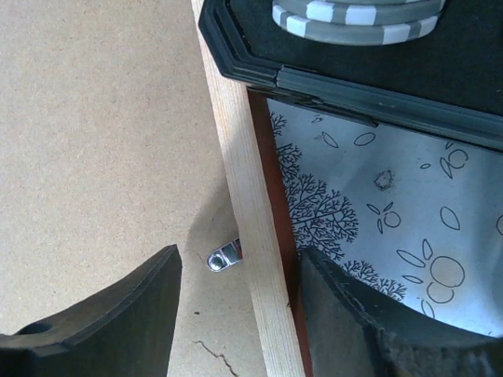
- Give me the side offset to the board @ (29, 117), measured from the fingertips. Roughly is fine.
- Left: 108 mm.
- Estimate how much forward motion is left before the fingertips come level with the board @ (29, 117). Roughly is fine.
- 85 mm.
